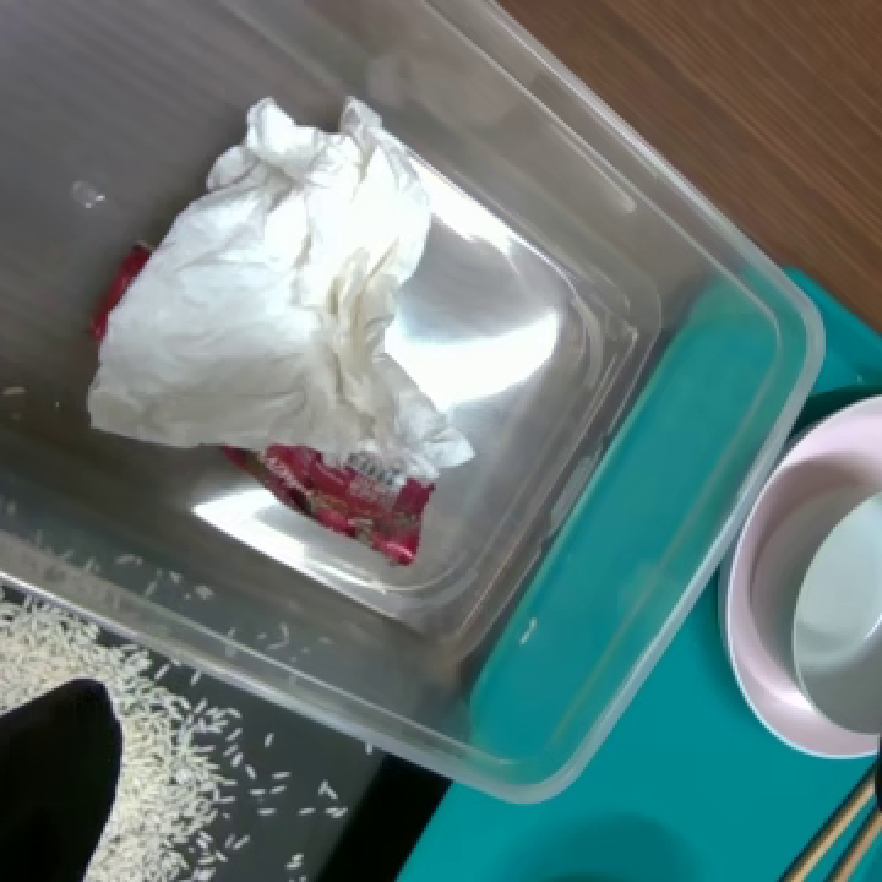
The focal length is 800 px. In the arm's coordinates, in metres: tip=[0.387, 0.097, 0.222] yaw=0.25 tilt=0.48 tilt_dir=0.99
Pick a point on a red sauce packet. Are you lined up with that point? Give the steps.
Red sauce packet: pixel (361, 501)
Where the gripper would land: (300, 467)
Offset right in the picture ≈ 0.020 m
Offset up in the picture ≈ -0.013 m
Picture right, in the arm's axes = (cos(yaw), sin(yaw)) = (cos(0.25), sin(0.25)) = (0.969, 0.247)
Picture up, in the arm's axes = (-sin(yaw), cos(yaw)) = (-0.247, 0.969)
Move = offset right × picture right + offset up × picture up = 0.020 × (0.969, 0.247) + (-0.013) × (-0.247, 0.969) = (0.023, -0.008) m
New position = tip + move = (0.387, 0.097) + (0.023, -0.008) = (0.410, 0.089) m
Length of the move = √(0.023² + (-0.008)²) = 0.024 m
Lined up (within 0.02 m)? 0.024 ≥ 0.02, so no
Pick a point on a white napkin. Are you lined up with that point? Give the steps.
White napkin: pixel (246, 363)
Where the gripper would land: (300, 467)
Offset right in the picture ≈ -0.017 m
Offset up in the picture ≈ 0.035 m
Picture right, in the arm's axes = (cos(yaw), sin(yaw)) = (cos(0.25), sin(0.25)) = (0.969, 0.247)
Picture up, in the arm's axes = (-sin(yaw), cos(yaw)) = (-0.247, 0.969)
Move = offset right × picture right + offset up × picture up = -0.017 × (0.969, 0.247) + 0.035 × (-0.247, 0.969) = (-0.025, 0.030) m
New position = tip + move = (0.387, 0.097) + (-0.025, 0.030) = (0.362, 0.127) m
Length of the move = √((-0.025)² + 0.030²) = 0.039 m
Lined up (within 0.02 m)? 0.039 ≥ 0.02, so no
